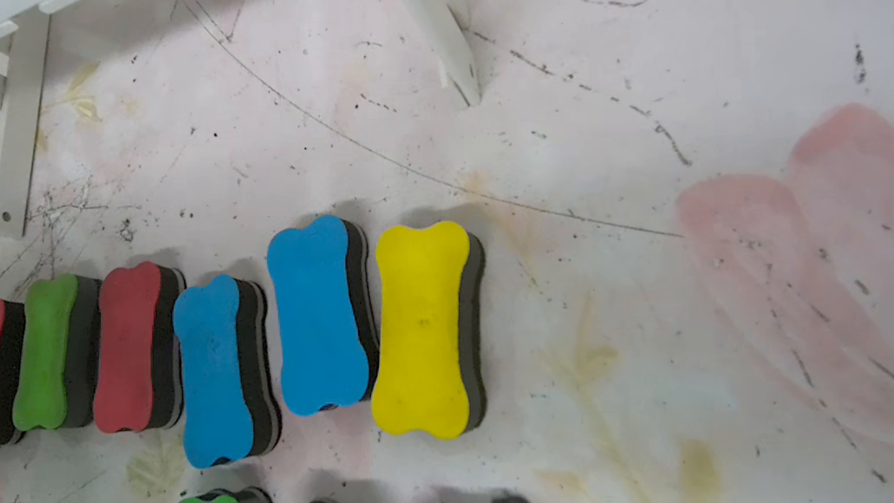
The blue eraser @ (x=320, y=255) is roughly 3.9cm across.
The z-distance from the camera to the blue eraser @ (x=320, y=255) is 23.8cm.
